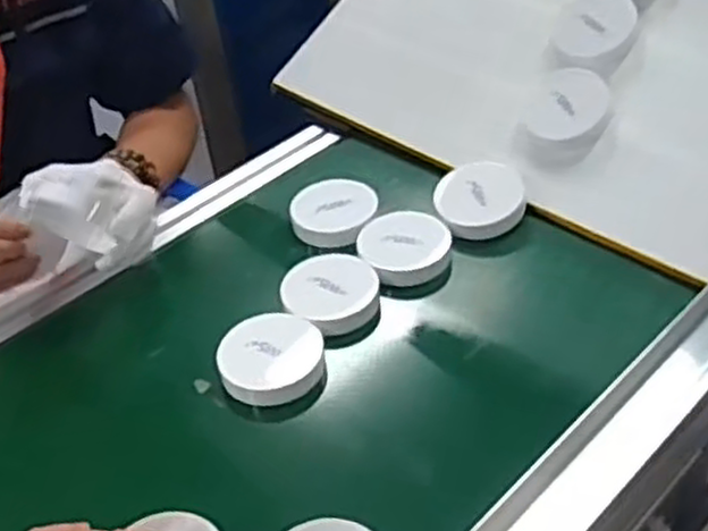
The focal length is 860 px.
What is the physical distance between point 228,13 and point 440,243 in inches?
26.48

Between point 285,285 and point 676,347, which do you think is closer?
point 676,347

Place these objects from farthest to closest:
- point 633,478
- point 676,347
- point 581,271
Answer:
point 581,271 > point 676,347 > point 633,478

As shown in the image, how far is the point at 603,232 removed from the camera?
0.71m

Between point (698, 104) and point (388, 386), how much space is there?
1.190 ft

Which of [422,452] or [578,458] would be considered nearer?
[578,458]

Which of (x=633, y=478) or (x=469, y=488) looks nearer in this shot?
(x=633, y=478)

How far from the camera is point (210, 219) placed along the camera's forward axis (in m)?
0.79

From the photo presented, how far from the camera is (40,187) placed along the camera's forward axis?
0.69m

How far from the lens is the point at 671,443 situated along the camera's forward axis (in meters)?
0.57

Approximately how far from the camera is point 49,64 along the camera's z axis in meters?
0.87

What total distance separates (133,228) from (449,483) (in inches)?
12.39

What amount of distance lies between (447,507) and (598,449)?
0.12m

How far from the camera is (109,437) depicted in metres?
0.73

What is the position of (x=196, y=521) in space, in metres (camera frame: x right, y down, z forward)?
(-0.098, 0.161, 0.537)

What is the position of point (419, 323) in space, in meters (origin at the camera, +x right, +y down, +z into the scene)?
(0.053, 0.047, 0.688)

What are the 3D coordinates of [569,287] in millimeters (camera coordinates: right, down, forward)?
(172, 18, 681)

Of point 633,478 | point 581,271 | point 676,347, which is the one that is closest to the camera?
point 633,478

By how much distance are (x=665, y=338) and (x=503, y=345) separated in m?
0.12

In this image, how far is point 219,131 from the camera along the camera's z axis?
1.29 metres

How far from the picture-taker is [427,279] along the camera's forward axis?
70.6 cm

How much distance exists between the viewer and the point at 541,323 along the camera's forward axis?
0.67 meters

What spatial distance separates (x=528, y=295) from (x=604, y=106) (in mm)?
193
